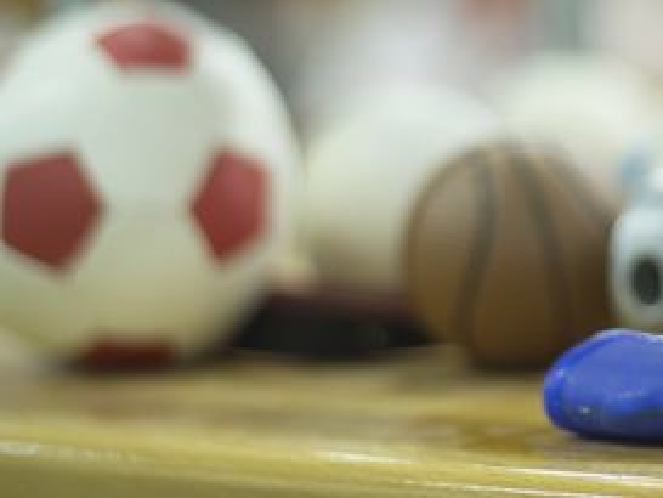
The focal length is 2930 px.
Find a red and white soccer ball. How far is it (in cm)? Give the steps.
Location: (122, 183)
Opposite edges: (44, 348), (200, 18)
Apparent size = sqrt((200 - 44)^2 + (348 - 18)^2) = 365 px
Real size ≈ 12.3 cm
Depth = focal length * real size / apparent size = 2930 * 12.3 / 365 = 98.7 cm
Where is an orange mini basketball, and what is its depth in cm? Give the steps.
Location: (511, 256)
Opposite edges: (496, 144), (523, 365)
Apparent size = sqrt((523 - 496)^2 + (365 - 144)^2) = 223 px
Real size ≈ 7.2 cm
Depth = focal length * real size / apparent size = 2930 * 7.2 / 223 = 94.6 cm
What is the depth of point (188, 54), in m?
1.01
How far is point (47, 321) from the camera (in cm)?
98.6
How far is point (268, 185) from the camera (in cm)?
102.2
